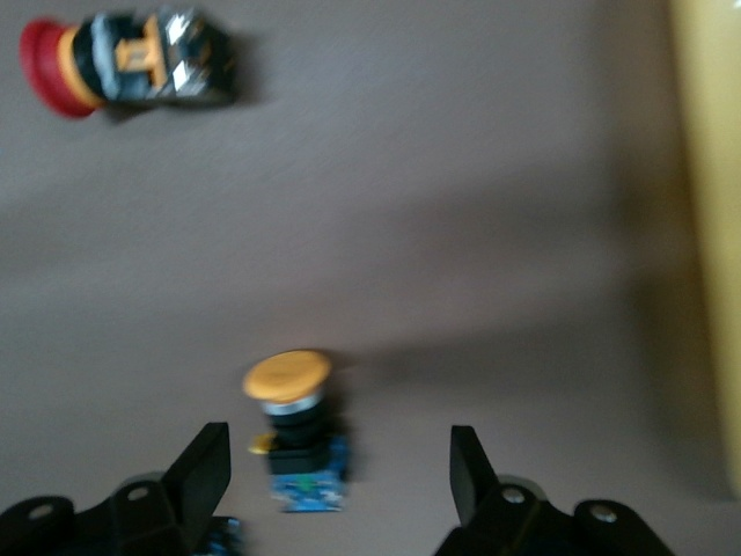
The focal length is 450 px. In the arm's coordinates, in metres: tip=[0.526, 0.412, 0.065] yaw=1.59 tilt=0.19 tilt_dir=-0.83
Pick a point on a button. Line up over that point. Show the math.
Button: at (295, 423)
Where the gripper would land: (370, 363)
Error right in the picture ≈ -0.030 m
Error up in the picture ≈ -0.017 m
Picture right, in the arm's axes = (cos(yaw), sin(yaw)) = (cos(1.59), sin(1.59)) = (-0.019, 1.000)
Picture up, in the arm's axes = (-sin(yaw), cos(yaw)) = (-1.000, -0.019)
Move = error right × picture right + error up × picture up = -0.030 × (-0.019, 1.000) + (-0.017) × (-1.000, -0.019) = (0.018, -0.030) m
Target = tip + move = (0.526, 0.412) + (0.018, -0.030) = (0.544, 0.382) m
Length of the move = √(0.018² + (-0.030)²) = 0.035 m
Already lined up (within 0.02 m)? 0.035 ≥ 0.02, so no
